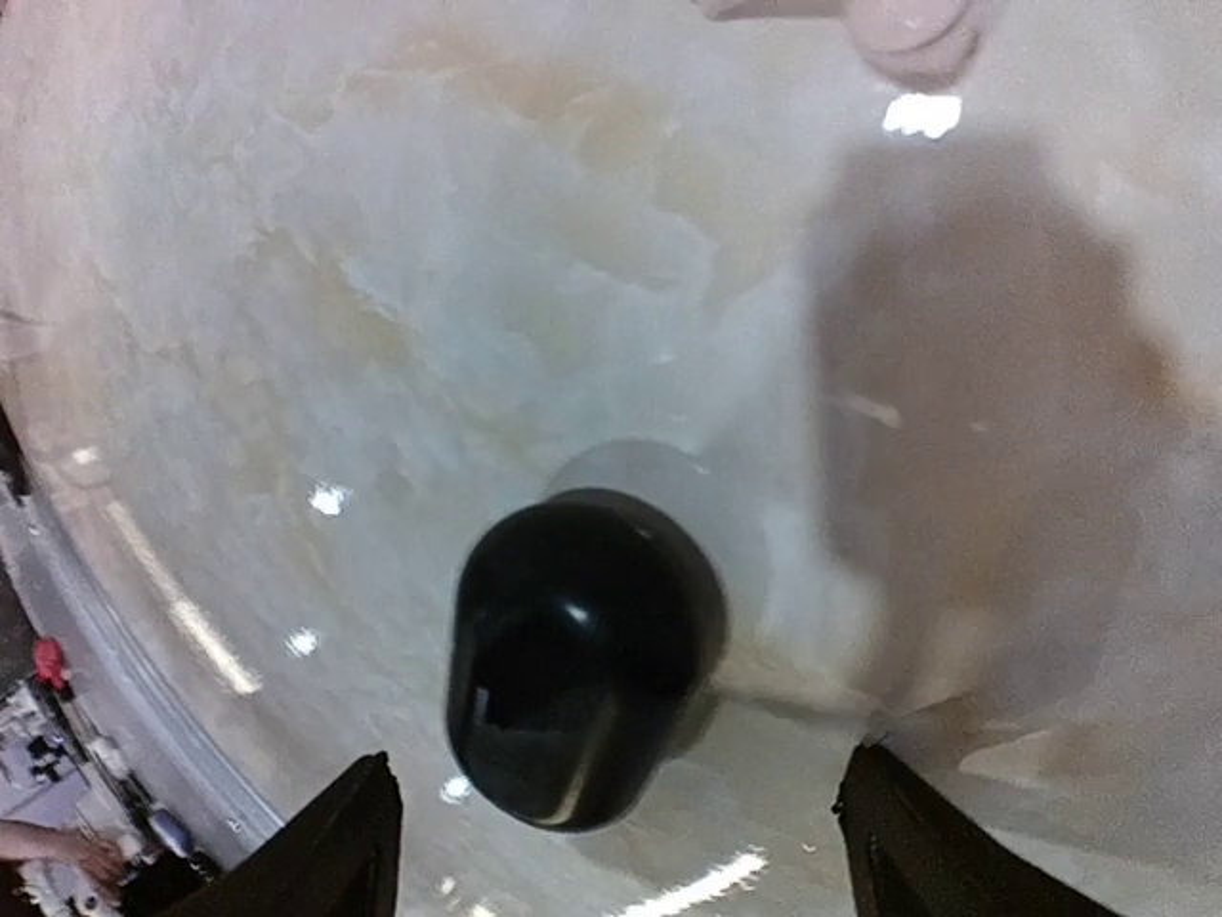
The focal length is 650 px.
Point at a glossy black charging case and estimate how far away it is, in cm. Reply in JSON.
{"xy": [583, 650], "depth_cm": 8.2}
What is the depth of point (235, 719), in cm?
23.4
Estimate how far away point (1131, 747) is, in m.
0.071
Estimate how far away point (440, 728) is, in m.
0.148
